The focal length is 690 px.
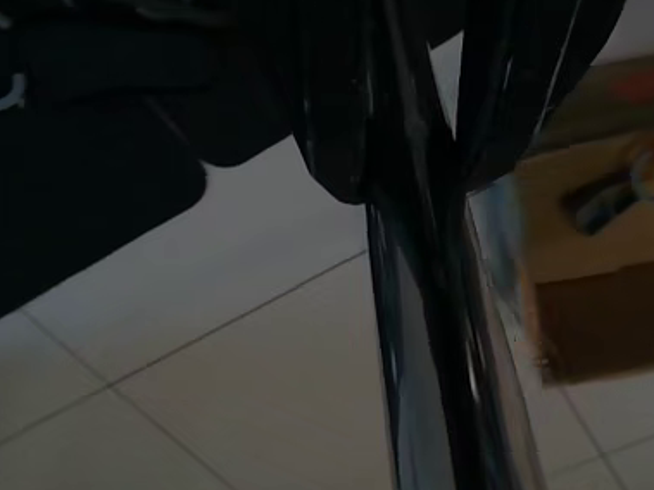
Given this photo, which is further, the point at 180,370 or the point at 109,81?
the point at 180,370

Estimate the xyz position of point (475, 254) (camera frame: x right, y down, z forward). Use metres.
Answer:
(0.020, 0.001, 0.090)

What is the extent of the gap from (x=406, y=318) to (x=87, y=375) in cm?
86.4

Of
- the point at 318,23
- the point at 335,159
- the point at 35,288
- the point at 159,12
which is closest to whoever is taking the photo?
the point at 318,23

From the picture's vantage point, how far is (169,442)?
943 millimetres

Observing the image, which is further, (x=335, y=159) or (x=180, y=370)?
(x=180, y=370)

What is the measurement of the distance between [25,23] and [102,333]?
0.379m

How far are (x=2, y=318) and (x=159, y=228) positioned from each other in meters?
0.241

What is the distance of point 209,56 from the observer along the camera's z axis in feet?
2.054

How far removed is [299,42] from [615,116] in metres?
0.526

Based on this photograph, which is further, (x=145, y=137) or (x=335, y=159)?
(x=145, y=137)

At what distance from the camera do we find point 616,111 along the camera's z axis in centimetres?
54.2

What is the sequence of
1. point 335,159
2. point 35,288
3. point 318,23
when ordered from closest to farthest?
point 318,23, point 335,159, point 35,288

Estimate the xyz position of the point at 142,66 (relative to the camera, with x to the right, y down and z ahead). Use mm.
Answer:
(-166, -161, 626)

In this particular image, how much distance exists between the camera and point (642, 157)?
67.4 cm

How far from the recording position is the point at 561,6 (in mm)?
68

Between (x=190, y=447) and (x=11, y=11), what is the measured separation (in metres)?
0.600

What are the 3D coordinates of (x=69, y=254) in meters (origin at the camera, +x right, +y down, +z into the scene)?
(-0.289, 0.011, 0.778)

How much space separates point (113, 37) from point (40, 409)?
53.5 cm

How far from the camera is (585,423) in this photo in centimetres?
92.7

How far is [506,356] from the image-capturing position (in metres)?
0.087

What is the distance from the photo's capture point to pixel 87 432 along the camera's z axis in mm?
931

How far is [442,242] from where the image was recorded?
0.292 ft
